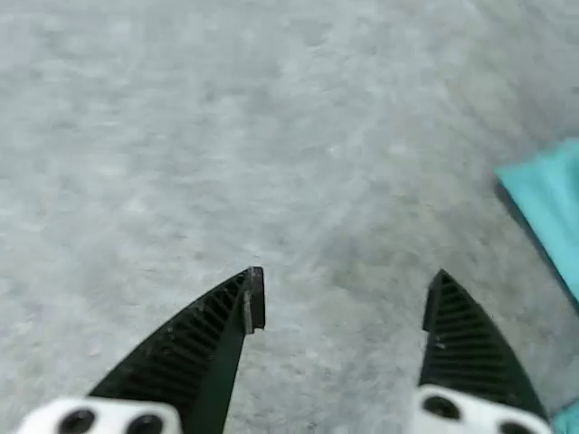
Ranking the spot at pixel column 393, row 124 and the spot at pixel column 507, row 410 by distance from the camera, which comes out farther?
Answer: The spot at pixel column 393, row 124.
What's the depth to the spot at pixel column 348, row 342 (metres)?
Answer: 0.184 meters.
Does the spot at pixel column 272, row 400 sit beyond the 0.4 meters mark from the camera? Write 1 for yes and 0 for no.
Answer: 0
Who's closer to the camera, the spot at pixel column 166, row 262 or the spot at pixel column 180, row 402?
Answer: The spot at pixel column 180, row 402.
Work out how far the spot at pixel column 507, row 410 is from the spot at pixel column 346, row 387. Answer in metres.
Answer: 0.123 meters.
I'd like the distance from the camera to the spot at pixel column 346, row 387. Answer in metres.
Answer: 0.188 meters.
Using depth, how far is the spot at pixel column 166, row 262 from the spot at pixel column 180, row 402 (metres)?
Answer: 0.105 meters.
